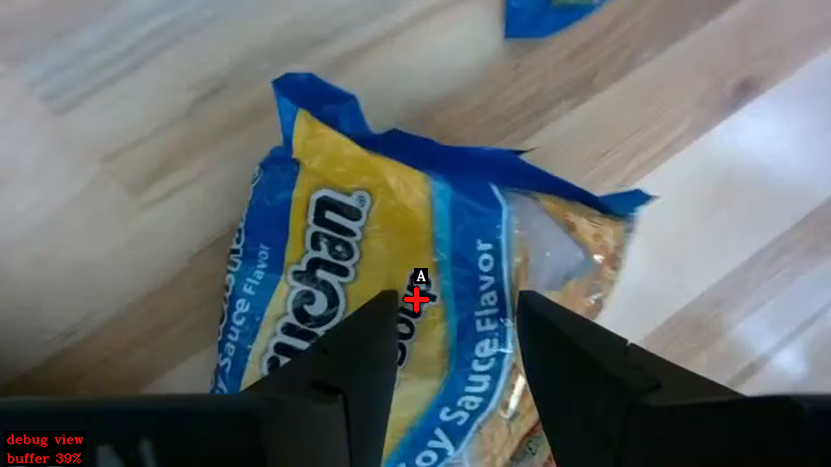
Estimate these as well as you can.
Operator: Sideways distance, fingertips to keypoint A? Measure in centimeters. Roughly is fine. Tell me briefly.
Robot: About 1 centimeter to the left.
